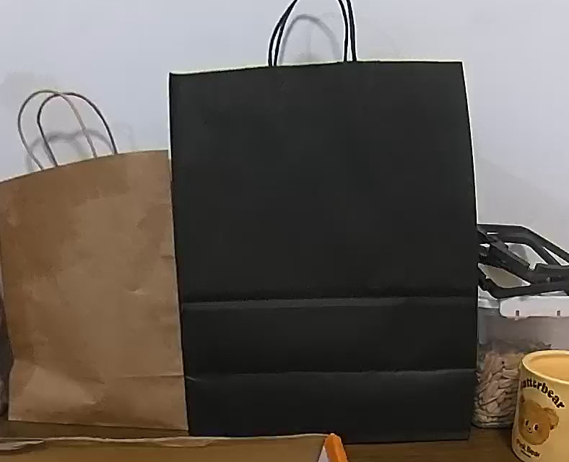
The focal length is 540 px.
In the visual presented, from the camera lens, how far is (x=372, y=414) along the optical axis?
0.44m

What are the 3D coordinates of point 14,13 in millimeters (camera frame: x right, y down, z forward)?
(-307, -283, 556)

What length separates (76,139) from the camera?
1.842 feet

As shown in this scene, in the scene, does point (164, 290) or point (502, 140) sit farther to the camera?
point (502, 140)

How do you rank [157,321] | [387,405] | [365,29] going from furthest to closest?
[365,29] > [157,321] > [387,405]

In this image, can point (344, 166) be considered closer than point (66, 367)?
Yes

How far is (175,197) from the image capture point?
45.2 cm

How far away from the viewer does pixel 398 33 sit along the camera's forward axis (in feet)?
1.79

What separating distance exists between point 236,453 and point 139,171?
11.97 inches

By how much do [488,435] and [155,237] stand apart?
36.4 cm

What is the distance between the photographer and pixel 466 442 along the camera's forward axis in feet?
1.42

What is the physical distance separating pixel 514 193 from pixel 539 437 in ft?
0.89

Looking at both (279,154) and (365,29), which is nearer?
(279,154)

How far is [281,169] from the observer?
0.45m

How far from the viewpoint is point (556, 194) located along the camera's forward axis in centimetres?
55.1

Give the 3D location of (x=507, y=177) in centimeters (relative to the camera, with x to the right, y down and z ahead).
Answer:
(24.3, -6.8, 55.2)

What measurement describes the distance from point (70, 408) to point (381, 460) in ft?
1.02

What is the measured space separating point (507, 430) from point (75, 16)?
62.8 centimetres

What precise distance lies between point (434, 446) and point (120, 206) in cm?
36.6

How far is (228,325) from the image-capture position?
0.45 m

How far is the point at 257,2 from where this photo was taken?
21.59 inches

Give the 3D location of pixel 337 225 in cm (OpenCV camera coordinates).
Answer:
(4.4, -0.5, 44.5)

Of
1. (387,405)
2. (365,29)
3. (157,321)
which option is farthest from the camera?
(365,29)
